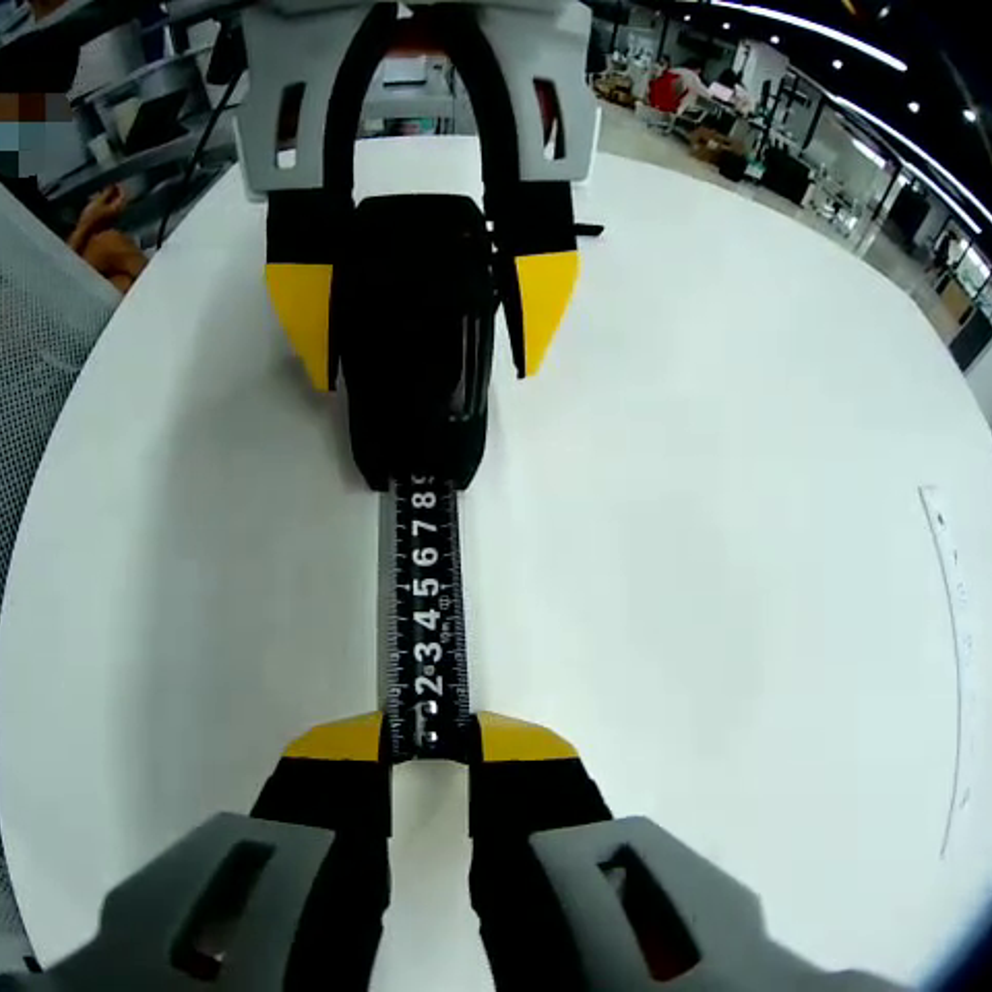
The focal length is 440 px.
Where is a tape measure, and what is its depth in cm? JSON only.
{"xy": [424, 680], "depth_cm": 11.7}
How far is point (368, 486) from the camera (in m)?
0.151
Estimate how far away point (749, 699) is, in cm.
12.3
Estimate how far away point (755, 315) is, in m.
0.222
